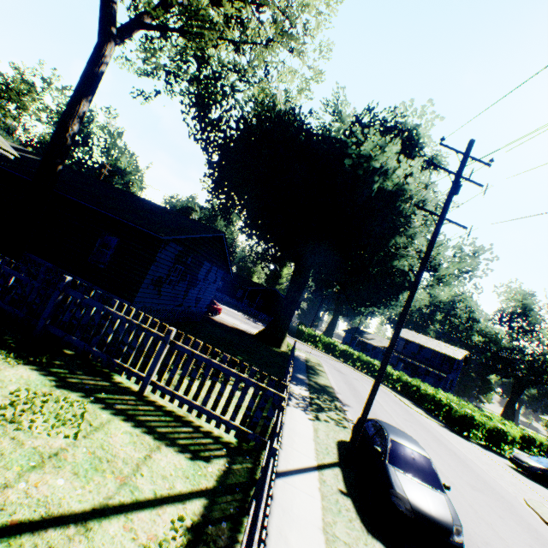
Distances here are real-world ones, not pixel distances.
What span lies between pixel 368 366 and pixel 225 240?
30573mm

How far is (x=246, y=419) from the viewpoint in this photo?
7340 mm

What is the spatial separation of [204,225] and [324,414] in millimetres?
12901

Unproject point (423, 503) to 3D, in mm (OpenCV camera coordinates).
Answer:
(3487, 5365, 6395)

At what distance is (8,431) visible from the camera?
459cm

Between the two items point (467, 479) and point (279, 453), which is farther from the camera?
point (467, 479)

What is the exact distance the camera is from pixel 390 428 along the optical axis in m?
8.93

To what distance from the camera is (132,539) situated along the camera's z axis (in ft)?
12.5

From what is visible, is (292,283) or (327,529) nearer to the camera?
(327,529)

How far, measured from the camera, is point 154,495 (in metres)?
4.64

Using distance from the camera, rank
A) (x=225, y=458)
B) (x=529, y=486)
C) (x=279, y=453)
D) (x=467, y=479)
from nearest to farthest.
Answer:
(x=225, y=458) < (x=279, y=453) < (x=467, y=479) < (x=529, y=486)

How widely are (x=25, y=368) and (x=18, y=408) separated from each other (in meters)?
1.63

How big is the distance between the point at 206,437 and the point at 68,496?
3.36 metres

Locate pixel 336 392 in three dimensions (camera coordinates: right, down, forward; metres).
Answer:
(4.11, 7.85, 18.14)

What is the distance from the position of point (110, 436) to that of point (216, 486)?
92.4 inches

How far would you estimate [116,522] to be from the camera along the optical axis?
12.9ft

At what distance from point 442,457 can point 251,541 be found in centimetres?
1540

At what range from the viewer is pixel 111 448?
523 cm

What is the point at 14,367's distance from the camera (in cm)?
631

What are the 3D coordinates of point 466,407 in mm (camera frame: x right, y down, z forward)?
(17440, 12080, 24859)

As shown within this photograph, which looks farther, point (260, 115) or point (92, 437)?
point (260, 115)

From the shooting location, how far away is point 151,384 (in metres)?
7.66

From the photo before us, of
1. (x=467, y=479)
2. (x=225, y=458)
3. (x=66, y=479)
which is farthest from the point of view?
(x=467, y=479)
